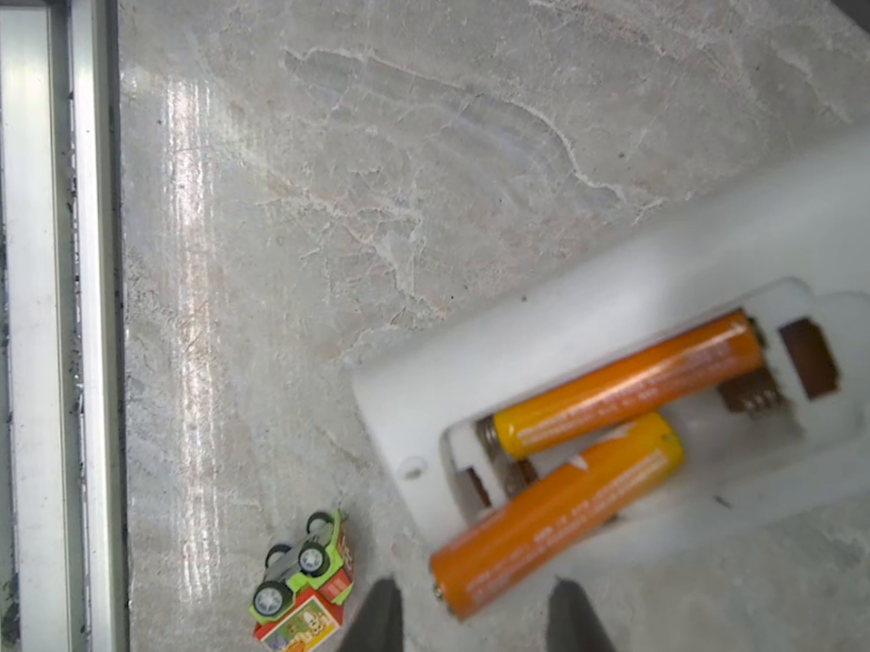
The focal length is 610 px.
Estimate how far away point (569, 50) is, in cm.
29.2
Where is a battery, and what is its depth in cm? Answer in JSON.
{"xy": [634, 456], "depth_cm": 9.6}
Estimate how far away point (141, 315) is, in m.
0.274
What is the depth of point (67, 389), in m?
0.276
